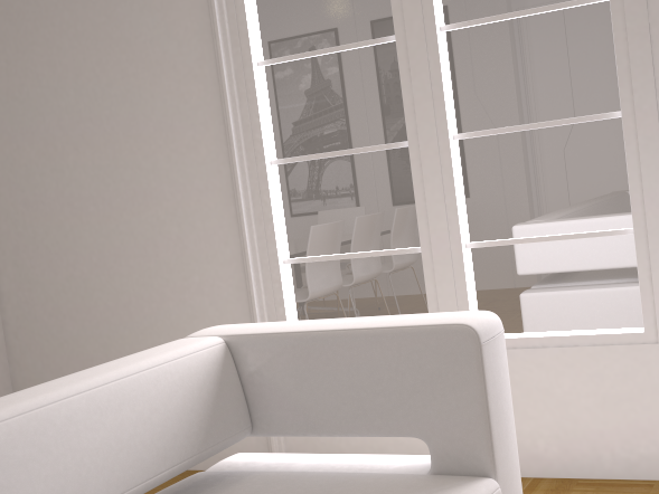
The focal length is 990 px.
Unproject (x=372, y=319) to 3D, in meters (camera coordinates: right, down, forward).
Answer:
(0.10, 0.17, 2.37)

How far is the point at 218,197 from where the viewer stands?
13.7 ft

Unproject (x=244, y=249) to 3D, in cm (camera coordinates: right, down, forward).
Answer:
(-35, 1, 413)

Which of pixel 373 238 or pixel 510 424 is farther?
pixel 373 238

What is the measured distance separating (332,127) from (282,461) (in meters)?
1.75

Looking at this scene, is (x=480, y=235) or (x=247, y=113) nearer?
(x=480, y=235)

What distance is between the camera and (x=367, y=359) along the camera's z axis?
2.27 meters

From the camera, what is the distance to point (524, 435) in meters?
3.68

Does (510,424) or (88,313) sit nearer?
(510,424)

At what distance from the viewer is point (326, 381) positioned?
233cm

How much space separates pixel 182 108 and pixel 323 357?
7.04ft

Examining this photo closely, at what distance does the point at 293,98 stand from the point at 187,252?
0.82 meters

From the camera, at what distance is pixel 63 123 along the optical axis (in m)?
4.51

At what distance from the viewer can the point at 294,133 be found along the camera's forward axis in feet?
13.2

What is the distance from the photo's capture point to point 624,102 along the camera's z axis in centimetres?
338

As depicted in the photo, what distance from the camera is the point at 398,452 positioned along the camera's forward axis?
12.9ft

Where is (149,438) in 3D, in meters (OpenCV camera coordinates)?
(-0.38, 0.40, 2.10)

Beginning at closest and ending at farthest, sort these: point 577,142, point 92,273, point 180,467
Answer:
1. point 180,467
2. point 577,142
3. point 92,273

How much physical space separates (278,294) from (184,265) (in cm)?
47

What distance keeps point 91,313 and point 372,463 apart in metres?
2.48

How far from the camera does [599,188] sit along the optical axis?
3499 millimetres

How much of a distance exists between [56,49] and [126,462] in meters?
2.90

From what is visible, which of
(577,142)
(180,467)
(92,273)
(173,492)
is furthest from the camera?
(92,273)
